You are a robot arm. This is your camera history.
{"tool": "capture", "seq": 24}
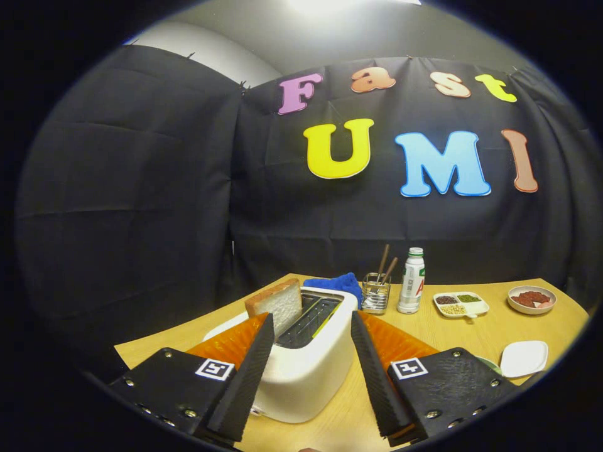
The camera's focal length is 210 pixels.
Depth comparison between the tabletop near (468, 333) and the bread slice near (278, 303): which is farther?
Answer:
The tabletop.
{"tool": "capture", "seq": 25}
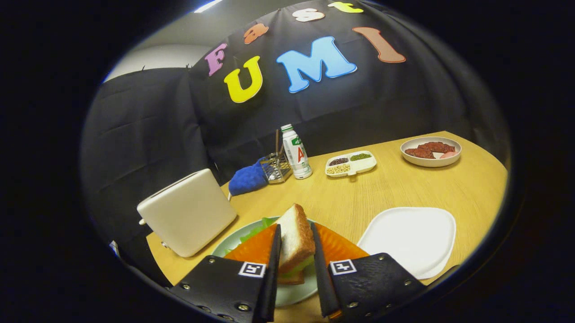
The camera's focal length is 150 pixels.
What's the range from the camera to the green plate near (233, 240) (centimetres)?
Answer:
21.9 cm.
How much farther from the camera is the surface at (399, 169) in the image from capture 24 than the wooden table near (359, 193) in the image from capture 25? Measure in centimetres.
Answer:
38.7 cm.
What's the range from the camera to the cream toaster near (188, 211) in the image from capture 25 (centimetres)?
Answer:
22.6 cm.
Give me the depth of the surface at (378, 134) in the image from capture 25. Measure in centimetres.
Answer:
55.2 cm.
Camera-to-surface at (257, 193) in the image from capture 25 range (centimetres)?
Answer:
48.4 cm.
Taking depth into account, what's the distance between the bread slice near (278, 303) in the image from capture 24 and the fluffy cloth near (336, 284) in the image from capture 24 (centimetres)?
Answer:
39.0 cm.
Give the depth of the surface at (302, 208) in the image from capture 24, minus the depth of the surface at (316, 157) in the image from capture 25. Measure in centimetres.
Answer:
17.2 cm.
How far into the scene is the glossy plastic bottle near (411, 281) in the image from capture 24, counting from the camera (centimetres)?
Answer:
44.2 cm.
